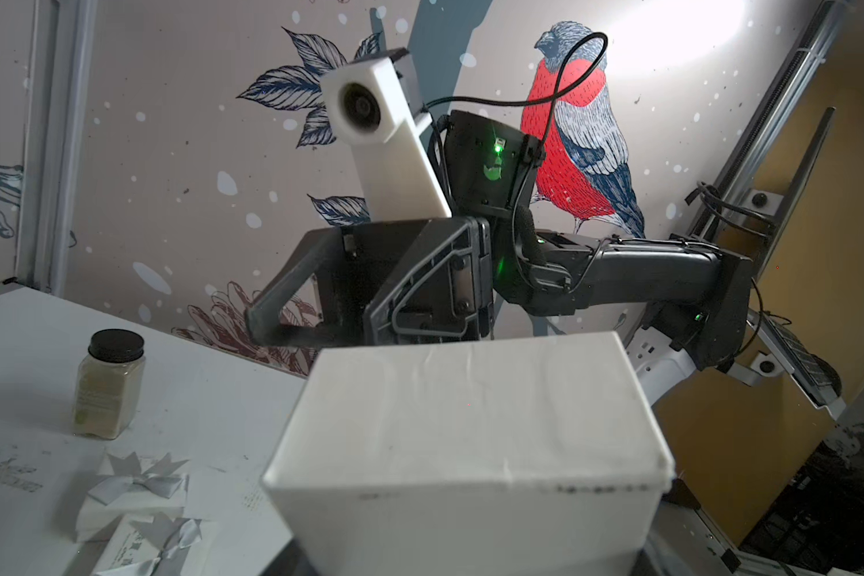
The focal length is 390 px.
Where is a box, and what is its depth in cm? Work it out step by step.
Location: (469, 476)
Edge pixels: (273, 500), (672, 476)
Apparent size = √((672 - 273)² + (500 - 476)²) = 400 px
Real size ≈ 6.9 cm
Distance = focal length × real size / apparent size = 390 × 6.9 / 400 = 6.7 cm
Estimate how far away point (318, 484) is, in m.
0.068
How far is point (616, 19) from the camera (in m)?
0.597
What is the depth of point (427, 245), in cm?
17.6
